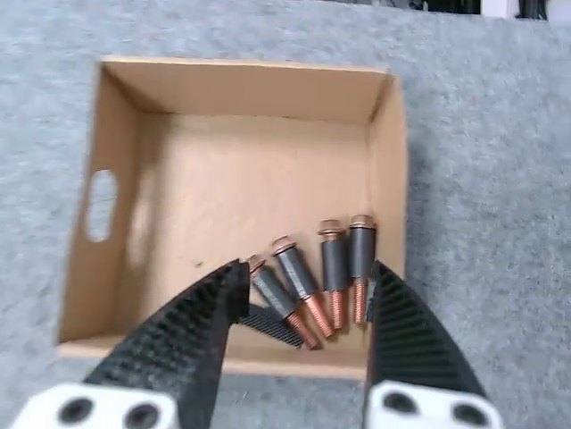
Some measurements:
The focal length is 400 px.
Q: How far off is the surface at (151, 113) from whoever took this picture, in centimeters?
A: 30 cm
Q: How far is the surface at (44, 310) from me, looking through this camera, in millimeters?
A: 289 mm
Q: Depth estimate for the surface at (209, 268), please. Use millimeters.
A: 285 mm
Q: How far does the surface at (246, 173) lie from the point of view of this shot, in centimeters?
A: 29 cm
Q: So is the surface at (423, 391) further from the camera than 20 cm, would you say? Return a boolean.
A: false
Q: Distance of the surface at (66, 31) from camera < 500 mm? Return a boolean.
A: true
